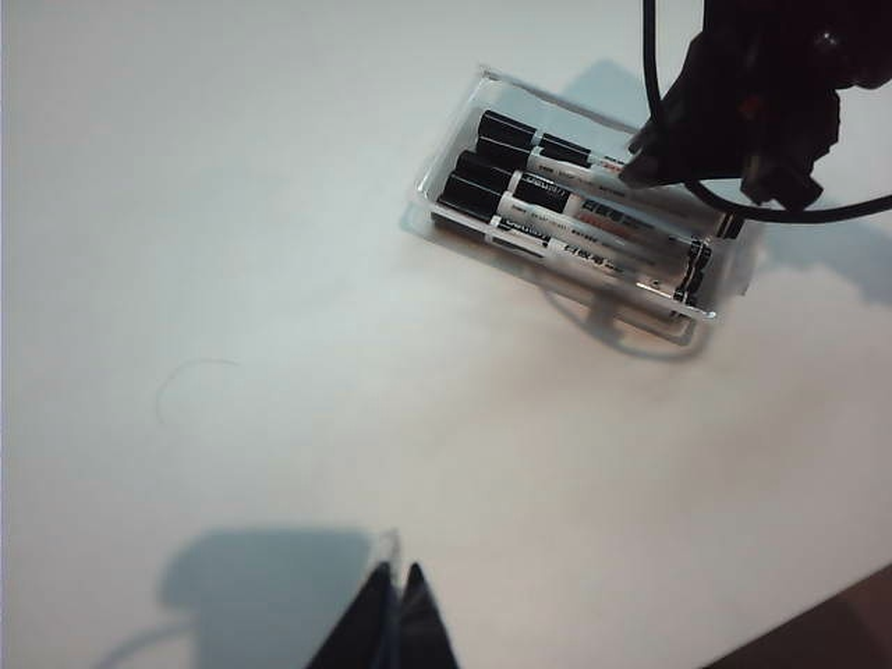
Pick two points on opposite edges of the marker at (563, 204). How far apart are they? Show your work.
Physical size ≈ 14.1 cm
Edges: (458, 163), (707, 260)
Size in pixels = sqrt((707 - 458)^2 + (260 - 163)^2) = 267 px
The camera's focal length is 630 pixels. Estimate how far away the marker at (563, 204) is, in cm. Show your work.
Distance = focal length * physical size / size in pixels = 630 * 14.1 / 267 = 33.3 cm
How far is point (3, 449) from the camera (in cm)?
28.3
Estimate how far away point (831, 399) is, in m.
0.320
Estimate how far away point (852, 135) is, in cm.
39.3
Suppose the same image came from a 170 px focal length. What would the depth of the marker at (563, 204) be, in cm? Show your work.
Distance = focal length * physical size / size in pixels = 170 * 14.1 / 267 = 9.0 cm
